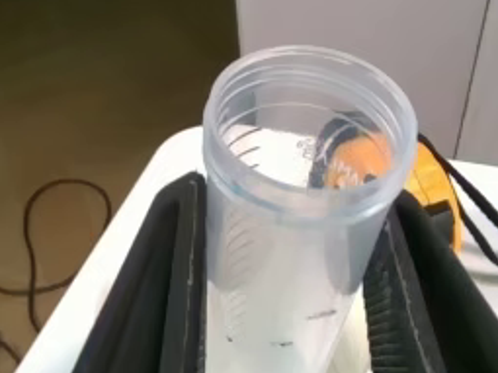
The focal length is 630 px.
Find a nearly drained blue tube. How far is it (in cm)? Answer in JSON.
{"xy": [293, 207], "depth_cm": 9.5}
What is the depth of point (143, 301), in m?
0.09
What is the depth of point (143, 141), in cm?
156.3
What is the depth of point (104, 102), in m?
1.69
